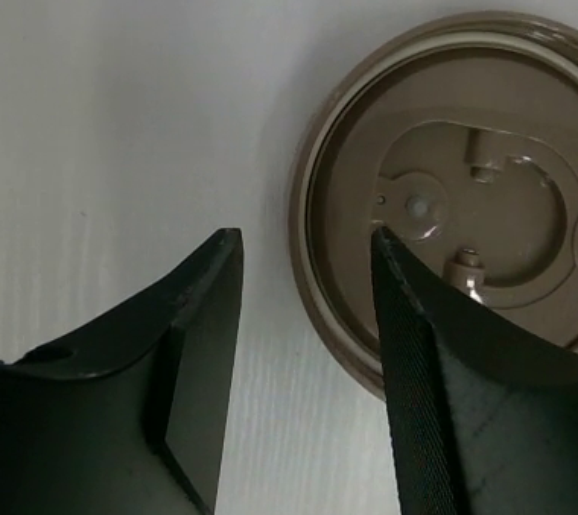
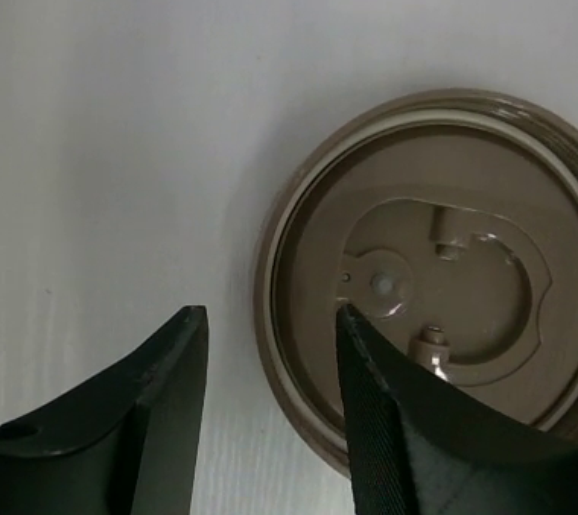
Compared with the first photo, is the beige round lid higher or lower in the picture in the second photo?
lower
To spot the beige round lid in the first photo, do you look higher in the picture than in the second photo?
yes
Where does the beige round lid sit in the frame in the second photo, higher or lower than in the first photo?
lower
